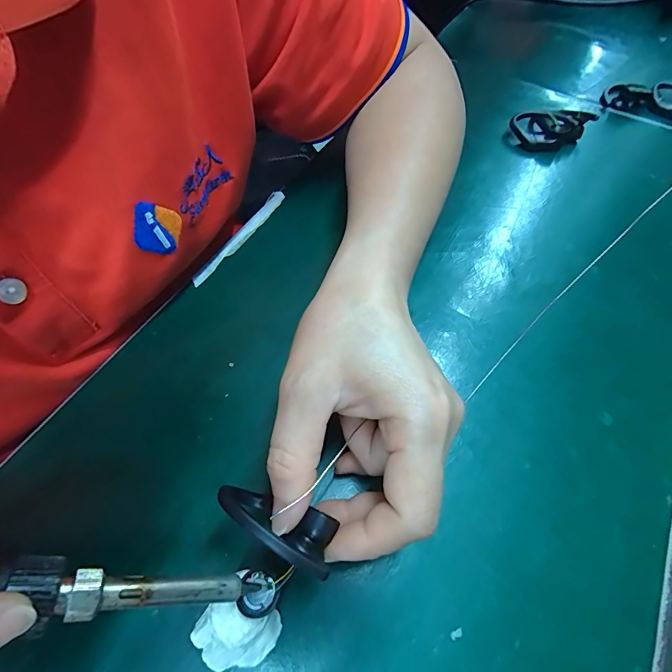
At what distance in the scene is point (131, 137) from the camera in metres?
0.18

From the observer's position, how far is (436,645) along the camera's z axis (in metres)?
0.17

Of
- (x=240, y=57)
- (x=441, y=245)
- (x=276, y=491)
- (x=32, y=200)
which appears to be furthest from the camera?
(x=441, y=245)

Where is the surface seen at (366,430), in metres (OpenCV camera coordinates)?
(0.014, 0.043, 0.177)

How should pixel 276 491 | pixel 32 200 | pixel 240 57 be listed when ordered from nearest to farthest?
1. pixel 276 491
2. pixel 32 200
3. pixel 240 57

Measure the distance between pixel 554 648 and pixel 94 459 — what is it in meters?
0.23

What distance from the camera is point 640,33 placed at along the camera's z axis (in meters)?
0.49

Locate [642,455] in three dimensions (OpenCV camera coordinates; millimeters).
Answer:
(167, 65, 213)

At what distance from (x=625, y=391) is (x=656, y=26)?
0.54m

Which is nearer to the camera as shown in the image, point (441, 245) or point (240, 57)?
point (240, 57)

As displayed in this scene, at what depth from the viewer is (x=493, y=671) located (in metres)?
0.16

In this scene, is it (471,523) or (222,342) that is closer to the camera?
(471,523)

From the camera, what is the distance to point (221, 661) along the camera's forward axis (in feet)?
0.52

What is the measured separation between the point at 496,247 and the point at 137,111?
0.775 ft

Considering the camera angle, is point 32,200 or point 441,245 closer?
point 32,200

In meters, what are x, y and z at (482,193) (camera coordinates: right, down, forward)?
(0.115, -0.112, 0.308)

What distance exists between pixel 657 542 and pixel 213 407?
0.757 feet

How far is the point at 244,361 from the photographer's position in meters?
0.23

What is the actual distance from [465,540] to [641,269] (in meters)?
0.23

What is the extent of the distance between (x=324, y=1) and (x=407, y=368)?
19.8 cm

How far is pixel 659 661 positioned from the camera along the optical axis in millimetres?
166

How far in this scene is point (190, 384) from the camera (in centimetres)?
22.1

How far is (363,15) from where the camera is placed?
219 mm
